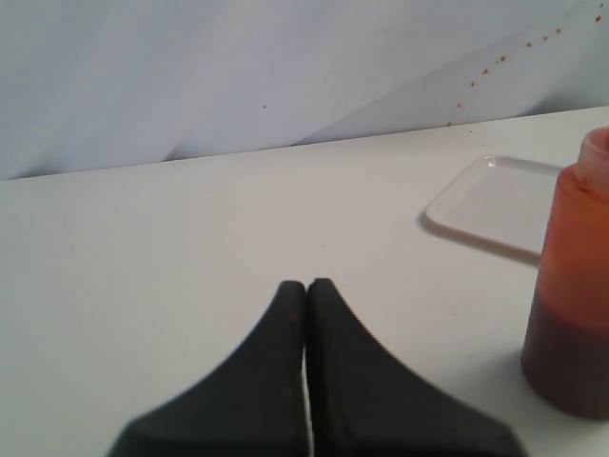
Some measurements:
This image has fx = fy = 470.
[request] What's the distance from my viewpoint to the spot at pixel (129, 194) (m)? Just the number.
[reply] 0.634
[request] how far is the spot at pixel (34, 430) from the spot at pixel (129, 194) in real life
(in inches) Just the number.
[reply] 14.0
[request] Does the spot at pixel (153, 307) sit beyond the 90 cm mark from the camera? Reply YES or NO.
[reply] NO.
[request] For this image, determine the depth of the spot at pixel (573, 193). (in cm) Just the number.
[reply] 25.0
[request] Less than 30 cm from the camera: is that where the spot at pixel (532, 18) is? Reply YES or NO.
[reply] NO.
